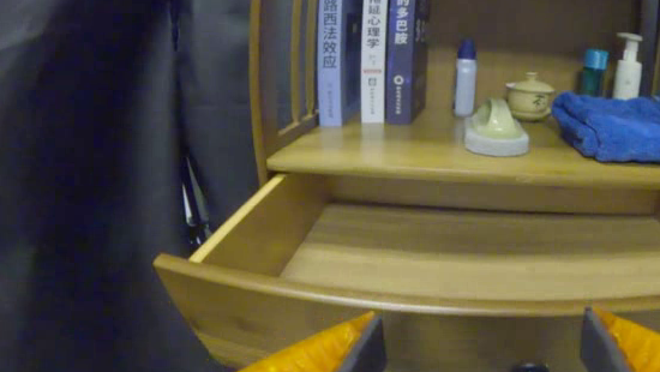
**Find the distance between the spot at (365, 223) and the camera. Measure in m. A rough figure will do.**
Approx. 0.52 m.

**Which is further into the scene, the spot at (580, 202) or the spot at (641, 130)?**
The spot at (580, 202).

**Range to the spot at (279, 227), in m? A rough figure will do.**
Approx. 0.42 m.

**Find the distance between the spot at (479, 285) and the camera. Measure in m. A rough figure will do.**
Approx. 0.38 m.

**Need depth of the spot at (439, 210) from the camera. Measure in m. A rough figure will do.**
Approx. 0.53 m.

